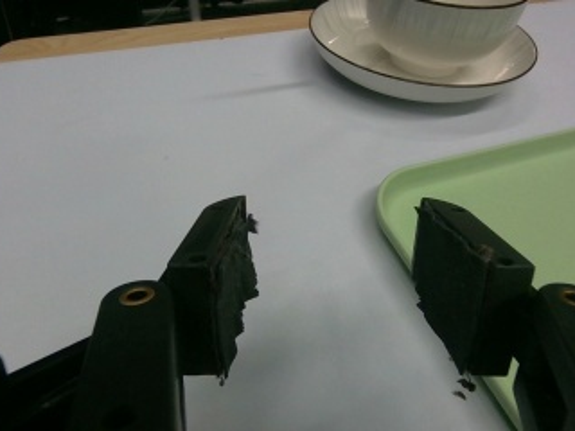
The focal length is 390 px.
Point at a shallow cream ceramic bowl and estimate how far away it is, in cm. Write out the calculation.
Location: (435, 35)
Opposite edges: (376, 38), (505, 38)
Apparent size = 505 - 376 = 129 px
Physical size ≈ 8.9 cm
Depth = focal length × physical size / apparent size = 390 × 8.9 / 129 = 26.9 cm
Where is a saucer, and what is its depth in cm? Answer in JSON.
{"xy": [374, 72], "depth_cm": 26.1}
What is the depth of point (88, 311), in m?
0.169
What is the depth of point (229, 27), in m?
0.422
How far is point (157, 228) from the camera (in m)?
0.202
